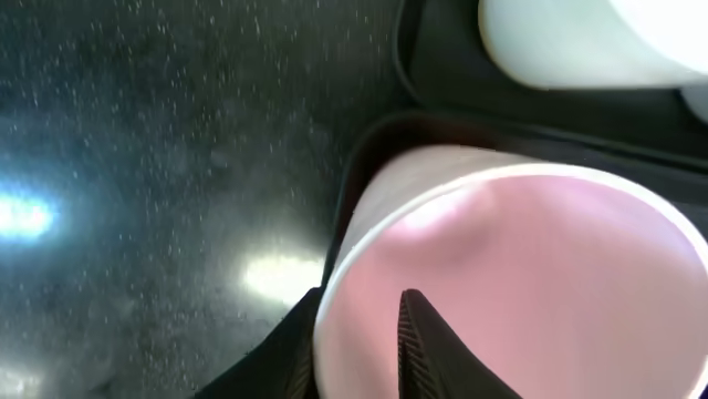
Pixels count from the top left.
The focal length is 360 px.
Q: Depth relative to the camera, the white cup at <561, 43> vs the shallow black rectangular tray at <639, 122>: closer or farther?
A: closer
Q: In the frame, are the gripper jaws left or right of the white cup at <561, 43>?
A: left
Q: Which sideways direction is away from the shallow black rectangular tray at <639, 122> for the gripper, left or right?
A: left
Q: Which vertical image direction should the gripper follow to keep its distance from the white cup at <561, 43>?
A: down
